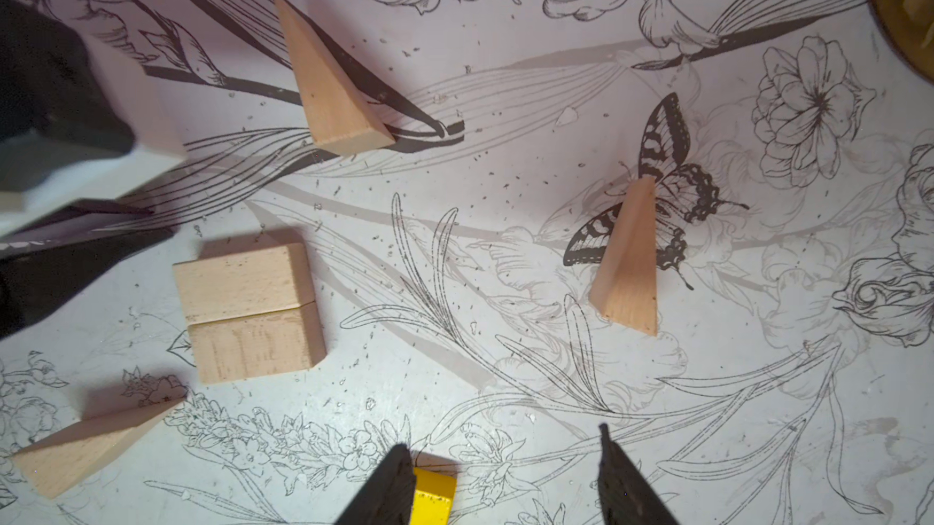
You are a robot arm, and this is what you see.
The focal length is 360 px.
Which way should the wrist shift in the image, right or left, to go from hovering above the yellow wooden bar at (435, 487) to hovering above the small tan block at (268, 343)?
left

Sweeping a sheet leftward across the whole view, which ends up covered last: the yellow wooden bar or the small tan block at (268, 343)?
the small tan block

Seen from the camera, to align the gripper with the printed butterfly, should I move the gripper right or left?
right

